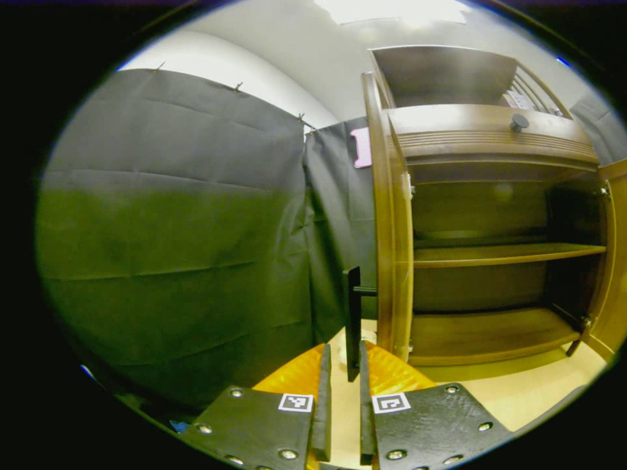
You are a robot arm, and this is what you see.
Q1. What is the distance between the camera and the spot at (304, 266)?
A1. ~1.34 metres

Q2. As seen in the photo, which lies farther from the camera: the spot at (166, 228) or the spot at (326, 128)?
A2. the spot at (326, 128)

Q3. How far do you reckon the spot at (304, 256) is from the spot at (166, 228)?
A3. ~0.86 metres

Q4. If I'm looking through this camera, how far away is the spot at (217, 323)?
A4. ~0.85 metres

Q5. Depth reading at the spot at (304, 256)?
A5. ~1.35 metres

